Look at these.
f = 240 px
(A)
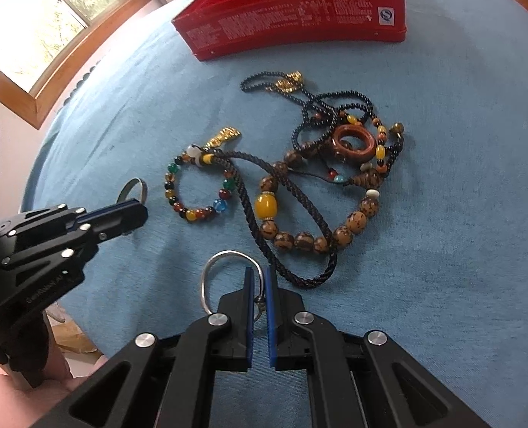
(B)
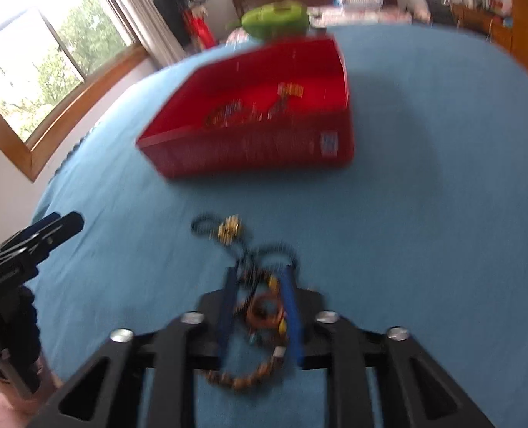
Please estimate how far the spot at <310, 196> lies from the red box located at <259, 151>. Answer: 6.4 cm
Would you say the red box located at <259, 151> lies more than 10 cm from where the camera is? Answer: yes
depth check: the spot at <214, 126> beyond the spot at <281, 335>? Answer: yes
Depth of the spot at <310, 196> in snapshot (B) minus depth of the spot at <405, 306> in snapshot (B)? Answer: 7.6 cm
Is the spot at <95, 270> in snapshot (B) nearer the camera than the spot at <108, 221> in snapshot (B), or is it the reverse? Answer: the spot at <95, 270> in snapshot (B)
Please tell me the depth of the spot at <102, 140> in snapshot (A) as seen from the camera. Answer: 26.7 cm
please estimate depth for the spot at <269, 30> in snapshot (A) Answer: 18.7 cm
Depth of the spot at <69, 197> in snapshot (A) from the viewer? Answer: 26.1 cm
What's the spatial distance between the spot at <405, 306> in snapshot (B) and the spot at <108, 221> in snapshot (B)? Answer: 37.7 cm
